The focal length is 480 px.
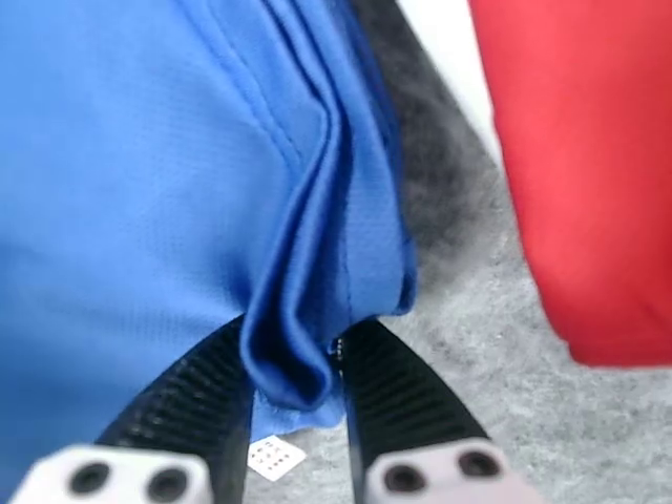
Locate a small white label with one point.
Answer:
(275, 456)

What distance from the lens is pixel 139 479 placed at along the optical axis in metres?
0.072

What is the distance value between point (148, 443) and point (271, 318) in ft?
0.139

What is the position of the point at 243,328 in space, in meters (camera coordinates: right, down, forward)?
(-0.021, 0.020, 0.115)

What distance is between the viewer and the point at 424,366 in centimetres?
10.5

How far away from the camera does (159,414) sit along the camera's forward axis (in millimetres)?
89

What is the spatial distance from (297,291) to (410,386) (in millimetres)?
35

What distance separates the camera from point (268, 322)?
0.387 feet

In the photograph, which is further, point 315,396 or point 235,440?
point 315,396

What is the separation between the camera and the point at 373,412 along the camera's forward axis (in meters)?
0.093

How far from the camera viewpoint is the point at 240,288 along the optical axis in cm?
12.9

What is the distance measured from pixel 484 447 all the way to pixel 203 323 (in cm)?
8.3

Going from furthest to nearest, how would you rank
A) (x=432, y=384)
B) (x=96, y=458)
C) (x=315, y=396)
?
(x=315, y=396) → (x=432, y=384) → (x=96, y=458)

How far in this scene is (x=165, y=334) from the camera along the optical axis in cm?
13.8

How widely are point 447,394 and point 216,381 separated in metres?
0.047

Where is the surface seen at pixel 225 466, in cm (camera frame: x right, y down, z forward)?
(-1.8, 3.8, 8.2)

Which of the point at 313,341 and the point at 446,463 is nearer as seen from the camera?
the point at 446,463

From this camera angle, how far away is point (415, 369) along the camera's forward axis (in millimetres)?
104
